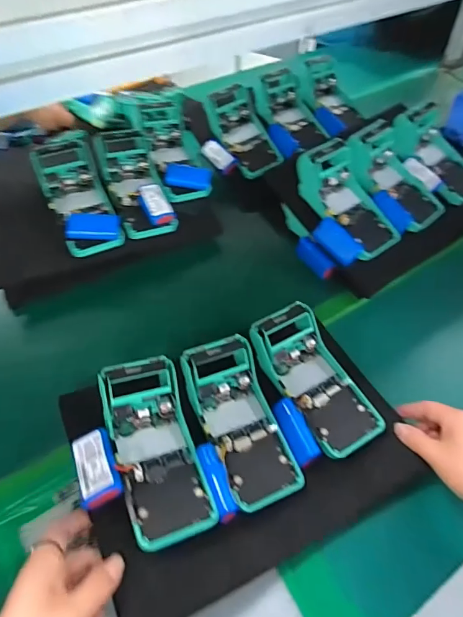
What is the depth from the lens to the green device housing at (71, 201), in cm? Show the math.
Edge pixels: (53, 136), (99, 253)
True size across the line of sight: about 18.5 cm
Apparent size = sqrt((99 - 53)^2 + (253 - 136)^2) = 126 px
Focal length: about 400 px
Depth = focal length * true size / apparent size = 400 * 18.5 / 126 = 58.7 cm
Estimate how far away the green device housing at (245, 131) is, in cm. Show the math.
Edge pixels: (221, 88), (263, 174)
True size across the line of sight: about 17.5 cm
Apparent size = sqrt((263 - 221)^2 + (174 - 88)^2) = 96 px
Depth = focal length * true size / apparent size = 400 * 17.5 / 96 = 72.9 cm
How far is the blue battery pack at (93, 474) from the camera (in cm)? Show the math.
Edge pixels: (85, 434), (105, 503)
True size across the line of sight: about 6.6 cm
Apparent size = sqrt((105 - 85)^2 + (503 - 434)^2) = 72 px
Depth = focal length * true size / apparent size = 400 * 6.6 / 72 = 36.7 cm
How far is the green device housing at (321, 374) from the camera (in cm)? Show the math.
Edge pixels: (269, 315), (358, 449)
True size across the line of sight: about 18.9 cm
Apparent size = sqrt((358 - 269)^2 + (449 - 315)^2) = 161 px
Depth = focal length * true size / apparent size = 400 * 18.9 / 161 = 47.0 cm
